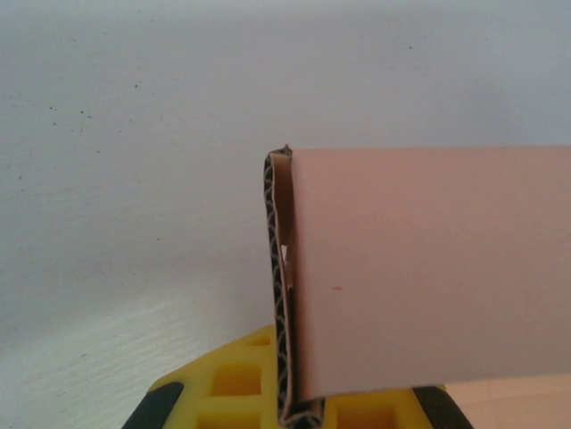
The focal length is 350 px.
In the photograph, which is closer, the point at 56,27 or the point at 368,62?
the point at 56,27

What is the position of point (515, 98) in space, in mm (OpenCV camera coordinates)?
(206, -102, 307)

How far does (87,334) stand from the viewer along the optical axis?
0.128 metres

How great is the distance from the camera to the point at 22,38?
131 millimetres

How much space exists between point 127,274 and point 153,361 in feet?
0.118

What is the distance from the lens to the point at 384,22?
23.6 centimetres

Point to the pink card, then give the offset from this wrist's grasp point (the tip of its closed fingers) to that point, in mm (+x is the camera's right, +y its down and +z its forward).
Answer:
[428, 269], offset (23, -25, -34)

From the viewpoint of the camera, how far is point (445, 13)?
27.3 cm

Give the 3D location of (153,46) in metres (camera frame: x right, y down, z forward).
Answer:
(-0.058, -0.075, 0.156)

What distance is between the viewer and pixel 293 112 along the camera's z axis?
0.617 ft

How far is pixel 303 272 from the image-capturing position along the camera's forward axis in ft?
0.191

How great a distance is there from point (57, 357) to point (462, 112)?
0.955 feet

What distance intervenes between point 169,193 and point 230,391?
3.83 inches

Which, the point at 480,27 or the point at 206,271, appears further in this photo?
the point at 480,27

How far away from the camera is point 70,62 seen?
0.138 metres

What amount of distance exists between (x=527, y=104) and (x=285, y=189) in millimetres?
350

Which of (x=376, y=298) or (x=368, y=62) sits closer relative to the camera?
(x=376, y=298)

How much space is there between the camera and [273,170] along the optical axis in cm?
6.7
